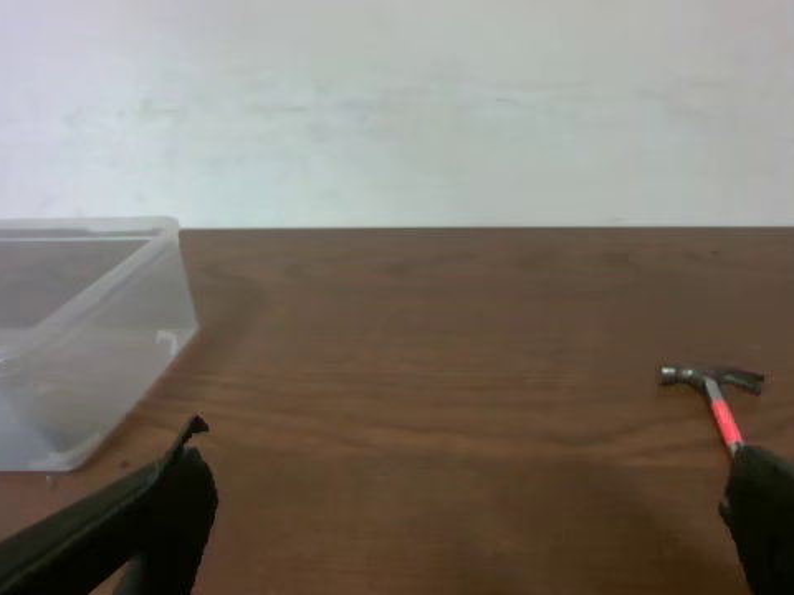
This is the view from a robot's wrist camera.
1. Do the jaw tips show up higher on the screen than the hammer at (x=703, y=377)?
no
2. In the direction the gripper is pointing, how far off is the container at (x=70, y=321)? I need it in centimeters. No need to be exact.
19 centimeters
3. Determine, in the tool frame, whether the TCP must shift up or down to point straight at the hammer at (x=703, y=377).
down
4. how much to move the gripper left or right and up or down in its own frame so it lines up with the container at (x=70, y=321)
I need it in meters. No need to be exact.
0.22 meters to the left and 0.07 meters down
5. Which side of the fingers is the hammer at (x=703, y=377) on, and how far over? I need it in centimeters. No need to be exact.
16 centimeters to the right
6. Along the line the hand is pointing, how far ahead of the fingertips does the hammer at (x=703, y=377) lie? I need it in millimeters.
240 millimeters
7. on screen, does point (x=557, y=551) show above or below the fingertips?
below
